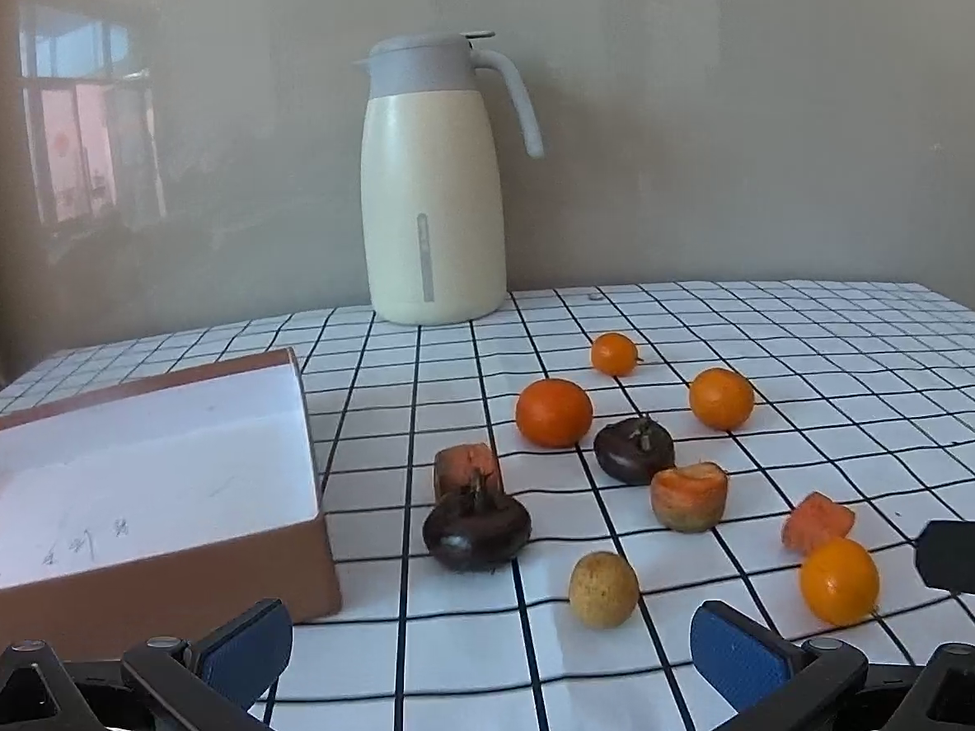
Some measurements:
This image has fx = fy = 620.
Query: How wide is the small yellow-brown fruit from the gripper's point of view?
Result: 0.026 metres.
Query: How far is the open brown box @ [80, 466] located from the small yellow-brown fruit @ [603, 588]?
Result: 0.346 metres.
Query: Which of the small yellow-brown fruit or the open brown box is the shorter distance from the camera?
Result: The small yellow-brown fruit.
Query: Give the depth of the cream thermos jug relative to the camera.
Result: 0.491 metres.
